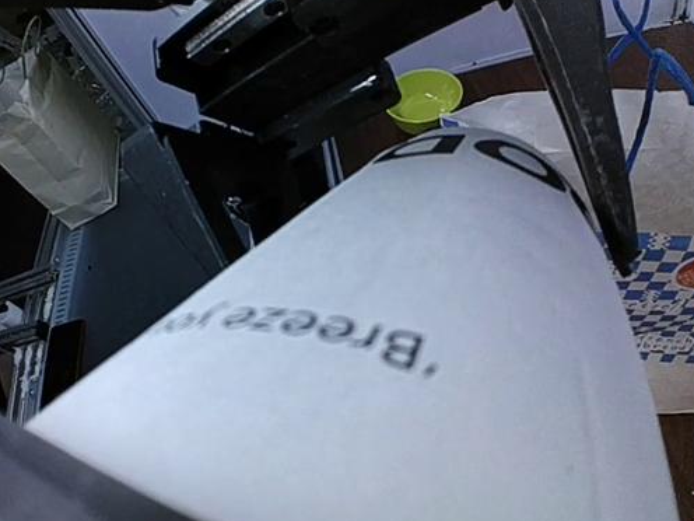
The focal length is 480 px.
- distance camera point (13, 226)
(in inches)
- 88.4 inches
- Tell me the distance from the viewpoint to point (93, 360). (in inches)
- 23.7 inches
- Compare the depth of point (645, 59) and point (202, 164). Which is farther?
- point (645, 59)
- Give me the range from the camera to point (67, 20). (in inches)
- 22.0 inches
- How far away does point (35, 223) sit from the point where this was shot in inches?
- 86.2 inches
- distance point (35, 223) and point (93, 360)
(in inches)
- 82.5 inches
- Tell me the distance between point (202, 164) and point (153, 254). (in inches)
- 23.7 inches
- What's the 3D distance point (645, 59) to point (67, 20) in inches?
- 35.7 inches
